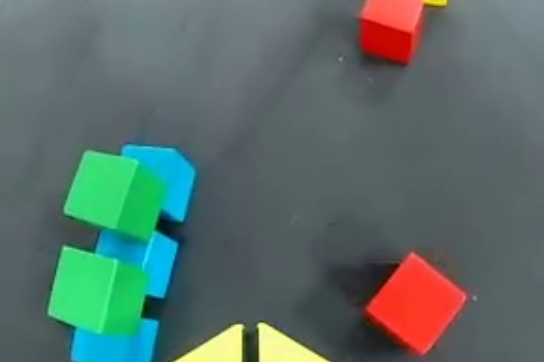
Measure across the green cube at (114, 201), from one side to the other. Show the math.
Physical size ≈ 3.0 cm
Edge pixels: (106, 227), (129, 157)
Size in pixels = √((129 − 106)² + (227 − 157)²) = 74 px
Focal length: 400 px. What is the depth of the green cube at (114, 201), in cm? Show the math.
Distance = focal length × physical size ÷ size in pixels = 400 × 3.0 ÷ 74 = 16.2 cm
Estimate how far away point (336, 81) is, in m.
0.218
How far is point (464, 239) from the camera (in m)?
0.170
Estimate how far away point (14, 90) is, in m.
0.291
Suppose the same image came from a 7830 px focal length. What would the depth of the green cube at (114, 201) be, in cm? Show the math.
Distance = focal length × physical size ÷ size in pixels = 7830 × 3.0 ÷ 74 = 317.4 cm
